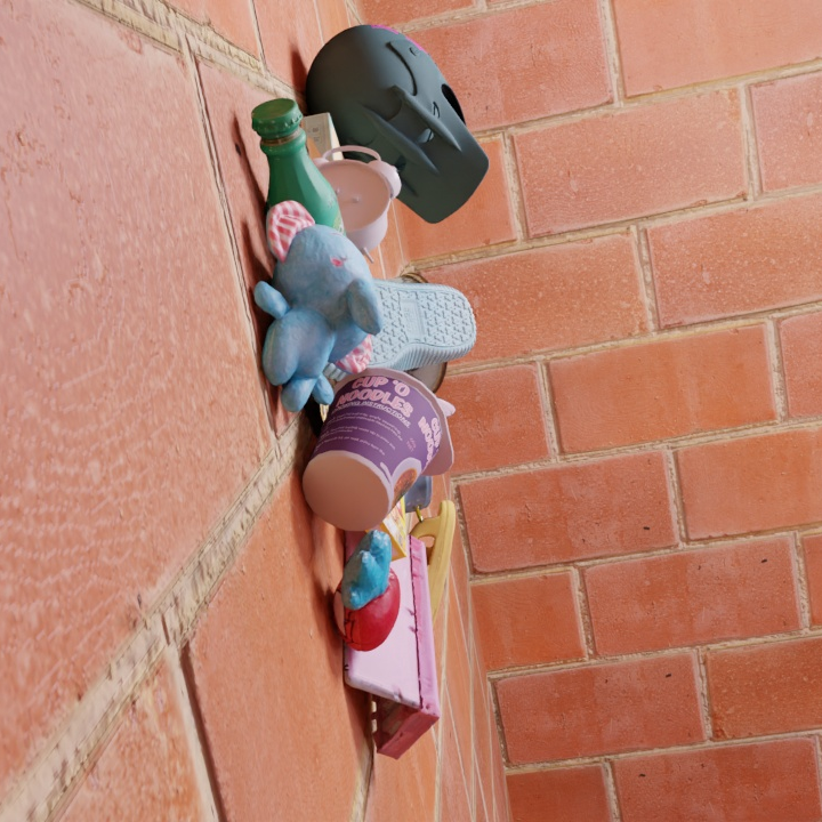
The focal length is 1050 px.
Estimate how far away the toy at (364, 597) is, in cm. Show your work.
Edges: (368, 531), (367, 651)
Physical size ≈ 11.0 cm
Size in the image = √((368 - 367)² + (651 - 531)²) = 120 px
Depth = focal length × physical size / size in the image = 1050 × 11.0 / 120 = 96.2 cm
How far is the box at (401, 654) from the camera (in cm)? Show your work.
Edges: (395, 559), (411, 745)
Physical size ≈ 19.5 cm
Size in the image = √((411 - 395)² + (745 - 559)²) = 187 px
Depth = focal length × physical size / size in the image = 1050 × 19.5 / 187 = 109.5 cm
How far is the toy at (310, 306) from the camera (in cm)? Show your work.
Edges: (297, 202), (321, 405)
Physical size ≈ 17.6 cm
Size in the image = √((321 - 297)² + (405 - 202)²) = 204 px
Depth = focal length × physical size / size in the image = 1050 × 17.6 / 204 = 90.6 cm
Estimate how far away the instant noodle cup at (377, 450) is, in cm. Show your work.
Edges: (370, 367), (370, 530)
Physical size ≈ 15.0 cm
Size in the image = 530 - 367 = 163 px
Depth = focal length × physical size / size in the image = 1050 × 15.0 / 163 = 96.6 cm
